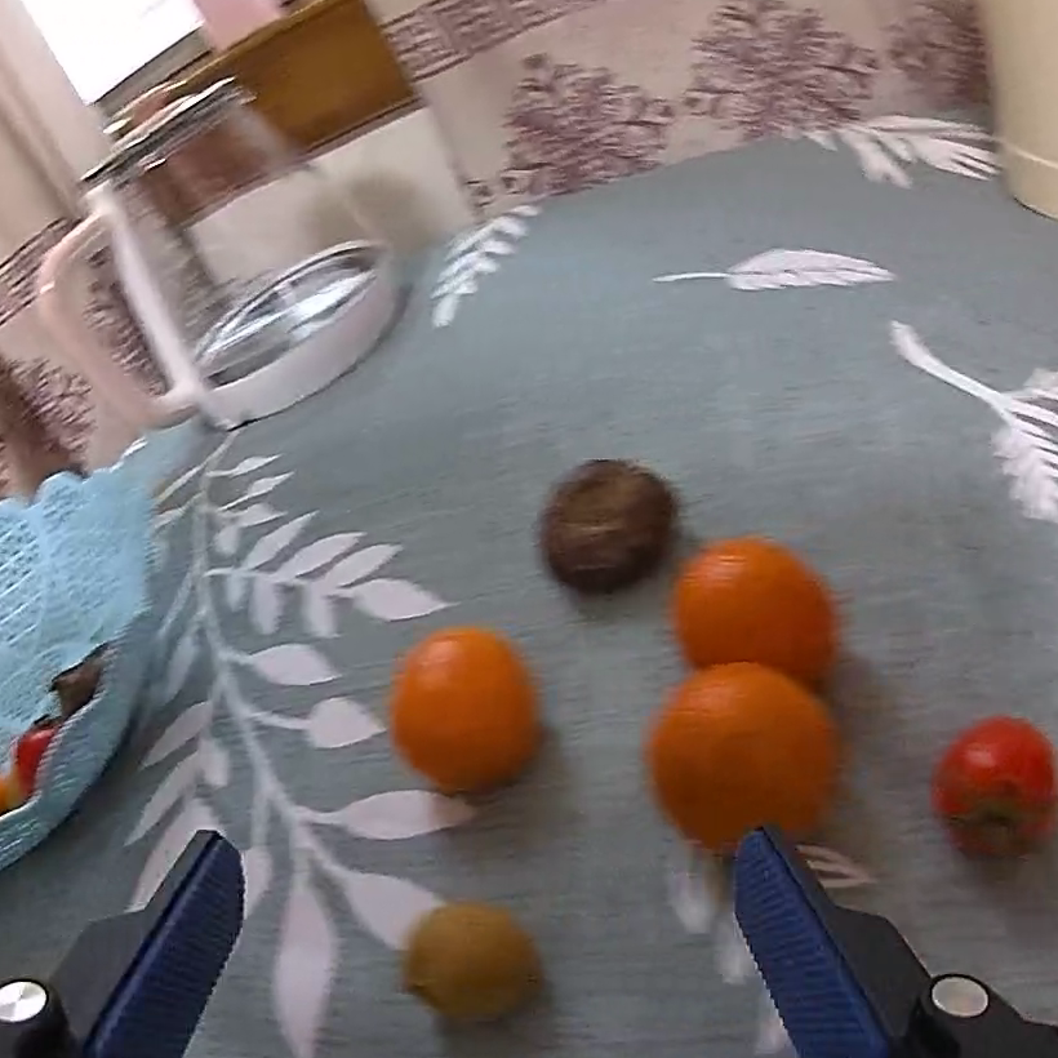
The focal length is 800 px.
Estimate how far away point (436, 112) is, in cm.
47.1
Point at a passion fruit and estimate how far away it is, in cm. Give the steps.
Location: (608, 524)
Endpoints: (538, 528), (679, 528)
Apparent size = 679 - 538 = 141 px
Physical size: about 4.1 cm
Distance = focal length * physical size / apparent size = 800 * 4.1 / 141 = 23.3 cm
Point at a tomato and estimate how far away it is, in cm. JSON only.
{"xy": [999, 767], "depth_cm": 12.5}
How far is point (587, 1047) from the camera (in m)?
0.145
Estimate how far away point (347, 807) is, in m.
0.218
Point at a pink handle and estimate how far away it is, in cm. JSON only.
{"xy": [72, 324], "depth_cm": 36.7}
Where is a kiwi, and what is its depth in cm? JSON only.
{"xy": [472, 960], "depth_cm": 15.0}
